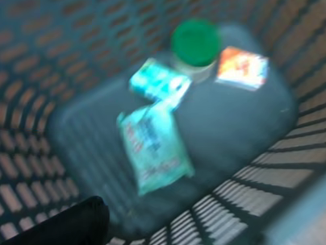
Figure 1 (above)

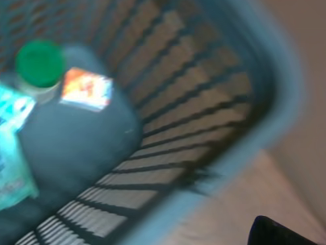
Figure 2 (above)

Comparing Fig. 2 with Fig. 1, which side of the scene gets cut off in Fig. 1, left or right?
right

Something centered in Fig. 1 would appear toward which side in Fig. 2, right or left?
left

